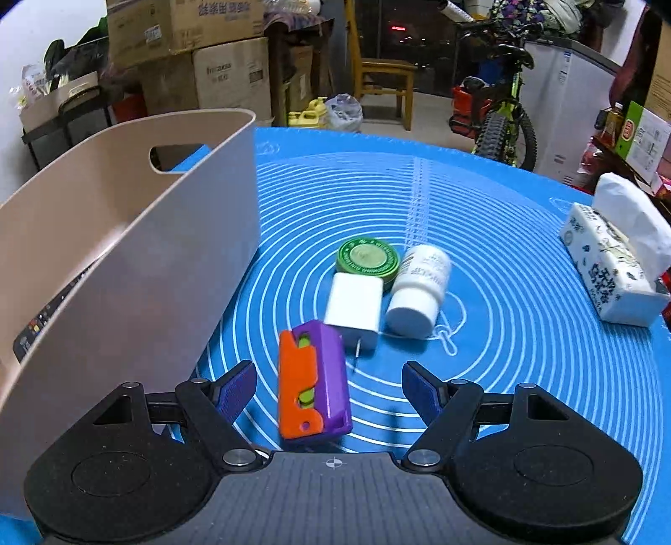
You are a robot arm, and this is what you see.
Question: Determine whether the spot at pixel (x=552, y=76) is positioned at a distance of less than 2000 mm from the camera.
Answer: Yes

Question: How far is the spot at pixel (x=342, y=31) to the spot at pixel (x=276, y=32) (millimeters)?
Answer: 1027 mm

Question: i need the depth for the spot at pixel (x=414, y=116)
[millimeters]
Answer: 1964 mm

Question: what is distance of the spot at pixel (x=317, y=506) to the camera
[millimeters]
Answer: 45 mm

